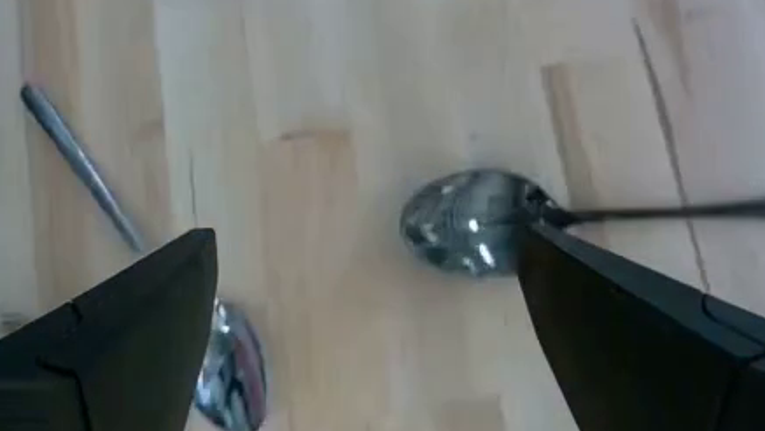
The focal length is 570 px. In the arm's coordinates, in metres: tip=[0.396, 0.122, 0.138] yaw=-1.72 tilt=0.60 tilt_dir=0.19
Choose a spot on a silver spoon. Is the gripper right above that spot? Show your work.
Silver spoon: pixel (230, 398)
Spot straight below the gripper: (425, 269)
Gap right in the image ≈ -0.079 m
Gap up in the image ≈ -0.052 m
Image right, in the arm's axes = (cos(yaw), sin(yaw)) = (cos(-1.72), sin(-1.72)) = (-0.149, -0.989)
Image up, in the arm's axes = (-sin(yaw), cos(yaw)) = (0.989, -0.149)
Move = gap right × image right + gap up × image up = -0.079 × (-0.149, -0.989) + (-0.052) × (0.989, -0.149) = (-0.040, 0.086) m
New position = tip + move = (0.396, 0.122) + (-0.040, 0.086) = (0.356, 0.208) m
Distance to move = √((-0.040)² + 0.086²) = 0.095 m
Lined up (within 0.02 m)? 0.095 ≥ 0.02, so no
